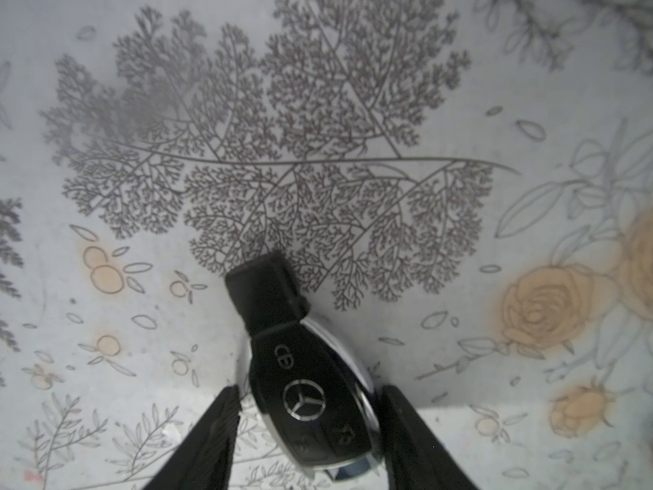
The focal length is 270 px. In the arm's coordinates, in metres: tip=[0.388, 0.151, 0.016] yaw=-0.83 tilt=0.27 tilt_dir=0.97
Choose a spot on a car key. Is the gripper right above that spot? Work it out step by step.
Car key: pixel (304, 381)
Where the gripper would land: (310, 402)
Gap right in the picture ≈ -0.001 m
Gap up in the picture ≈ 0.013 m
Picture right, in the arm's axes = (cos(yaw), sin(yaw)) = (cos(-0.83), sin(-0.83)) = (0.675, -0.738)
Picture up, in the arm's axes = (-sin(yaw), cos(yaw)) = (0.738, 0.675)
Move = gap right * picture right + gap up * picture up = -0.001 * (0.675, -0.738) + 0.013 * (0.738, 0.675) = (0.009, 0.010) m
New position = tip + move = (0.388, 0.151) + (0.009, 0.010) = (0.397, 0.161) m
Distance to move = sqrt(0.009^2 + 0.010^2) = 0.013 m
Lined up (within 0.02 m)? 0.013 < 0.02, so yes
